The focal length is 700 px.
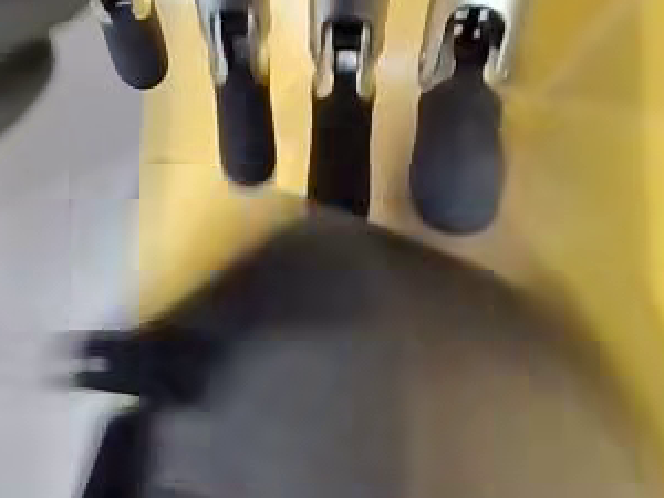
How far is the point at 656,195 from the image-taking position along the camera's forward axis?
0.180 m

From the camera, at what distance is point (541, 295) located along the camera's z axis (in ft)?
0.596

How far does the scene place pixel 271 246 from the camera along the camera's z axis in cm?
13.4

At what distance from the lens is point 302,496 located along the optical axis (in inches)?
4.19

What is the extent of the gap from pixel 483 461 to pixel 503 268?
0.080 metres

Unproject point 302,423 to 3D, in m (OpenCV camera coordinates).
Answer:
(-0.005, 0.027, 0.112)

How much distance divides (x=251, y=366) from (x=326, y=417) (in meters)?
0.015

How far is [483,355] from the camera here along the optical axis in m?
0.130

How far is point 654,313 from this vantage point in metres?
0.173

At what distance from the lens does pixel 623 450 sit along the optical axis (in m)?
0.143

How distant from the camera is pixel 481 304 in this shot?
137 millimetres

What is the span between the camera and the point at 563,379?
142 mm

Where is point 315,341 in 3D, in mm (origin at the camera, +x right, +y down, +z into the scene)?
(-3, 16, 120)

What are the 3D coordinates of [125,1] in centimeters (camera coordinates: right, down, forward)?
(-4.0, -4.8, 13.2)
